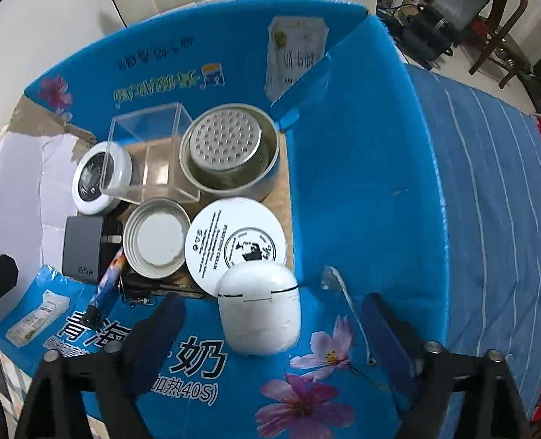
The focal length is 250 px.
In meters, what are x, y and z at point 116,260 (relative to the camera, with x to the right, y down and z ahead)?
(-0.121, 0.031, 0.164)

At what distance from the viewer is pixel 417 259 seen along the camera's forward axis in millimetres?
90

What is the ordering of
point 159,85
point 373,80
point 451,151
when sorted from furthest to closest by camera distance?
point 451,151 → point 159,85 → point 373,80

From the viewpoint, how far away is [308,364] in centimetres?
11.5

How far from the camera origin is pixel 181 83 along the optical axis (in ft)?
0.539

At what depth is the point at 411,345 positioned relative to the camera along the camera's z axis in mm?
68

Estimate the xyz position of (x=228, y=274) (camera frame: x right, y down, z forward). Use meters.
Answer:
(-0.023, 0.030, 0.130)

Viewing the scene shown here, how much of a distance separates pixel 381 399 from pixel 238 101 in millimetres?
220

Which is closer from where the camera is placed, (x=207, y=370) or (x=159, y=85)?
(x=207, y=370)

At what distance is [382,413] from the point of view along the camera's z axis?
0.076m

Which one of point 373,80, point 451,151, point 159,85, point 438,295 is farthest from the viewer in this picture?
point 451,151

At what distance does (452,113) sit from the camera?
0.206 metres

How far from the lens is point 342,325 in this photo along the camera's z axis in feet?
0.418

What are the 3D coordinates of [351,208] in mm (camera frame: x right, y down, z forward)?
(46, -6, 133)

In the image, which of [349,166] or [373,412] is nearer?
[373,412]

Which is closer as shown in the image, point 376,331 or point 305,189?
point 376,331

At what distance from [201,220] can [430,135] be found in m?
0.231

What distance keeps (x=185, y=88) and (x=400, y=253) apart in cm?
18.8

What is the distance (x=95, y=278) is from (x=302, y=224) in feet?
0.562

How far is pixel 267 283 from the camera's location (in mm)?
122

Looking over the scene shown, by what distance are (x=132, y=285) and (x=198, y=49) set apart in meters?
0.183

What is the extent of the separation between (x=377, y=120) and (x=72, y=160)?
278 mm

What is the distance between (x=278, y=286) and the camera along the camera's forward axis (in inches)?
4.78
